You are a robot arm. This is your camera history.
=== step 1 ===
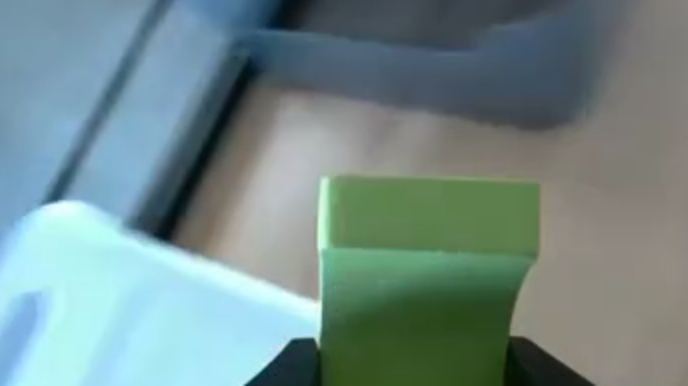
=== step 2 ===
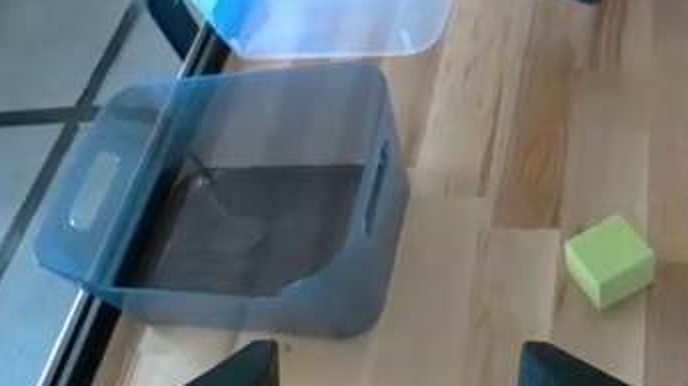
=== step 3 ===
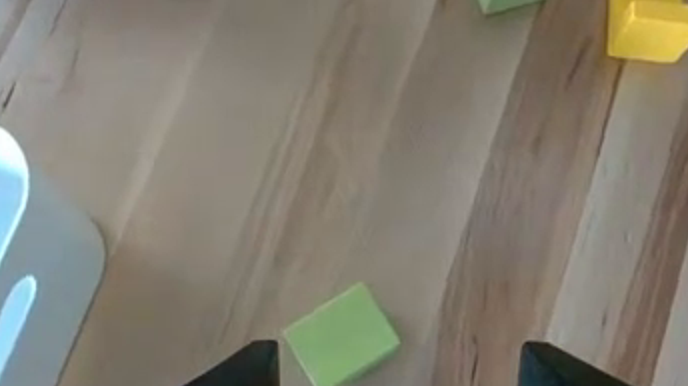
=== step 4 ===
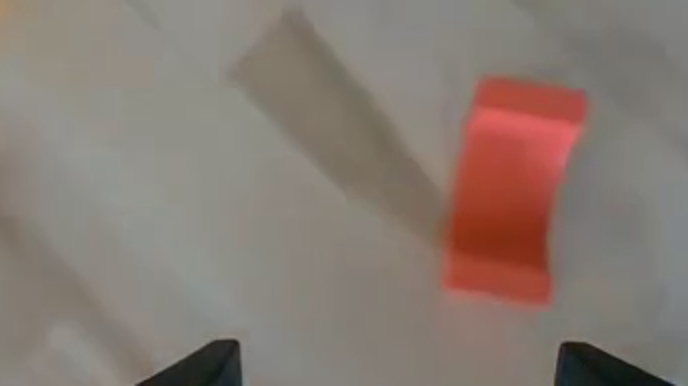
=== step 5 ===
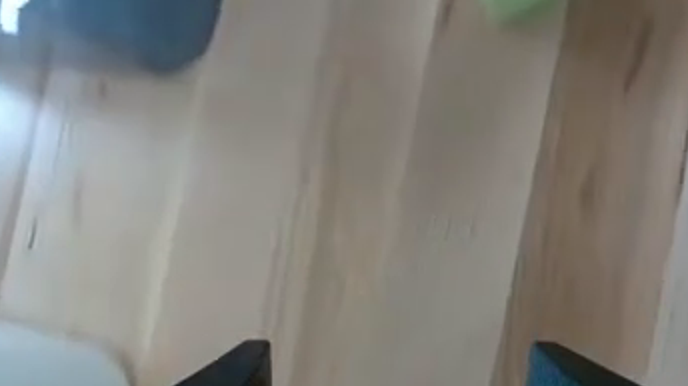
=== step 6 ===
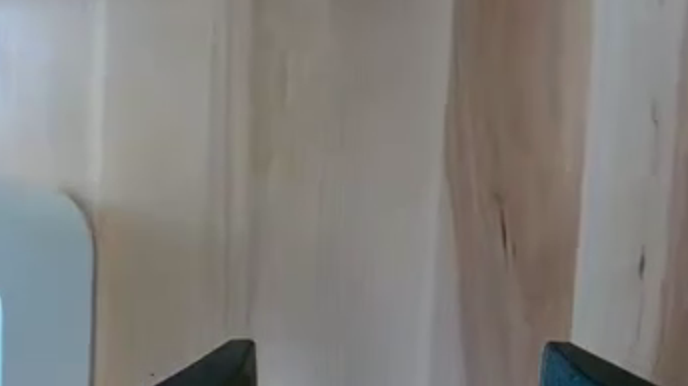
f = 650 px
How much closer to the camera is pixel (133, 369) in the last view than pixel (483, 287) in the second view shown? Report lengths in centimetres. 10.5
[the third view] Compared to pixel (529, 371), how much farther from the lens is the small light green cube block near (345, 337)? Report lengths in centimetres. 14.1
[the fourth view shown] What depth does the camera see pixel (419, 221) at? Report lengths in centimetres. 21.0
